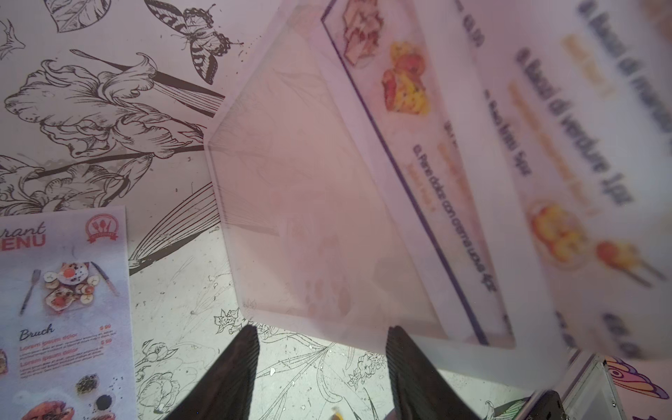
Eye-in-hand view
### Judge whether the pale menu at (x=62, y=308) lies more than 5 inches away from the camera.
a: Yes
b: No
a: Yes

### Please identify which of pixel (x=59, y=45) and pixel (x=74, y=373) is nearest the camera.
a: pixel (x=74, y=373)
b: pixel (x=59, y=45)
a: pixel (x=74, y=373)

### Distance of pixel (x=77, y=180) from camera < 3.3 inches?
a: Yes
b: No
b: No

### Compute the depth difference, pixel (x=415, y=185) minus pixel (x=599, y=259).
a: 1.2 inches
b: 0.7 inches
a: 1.2 inches

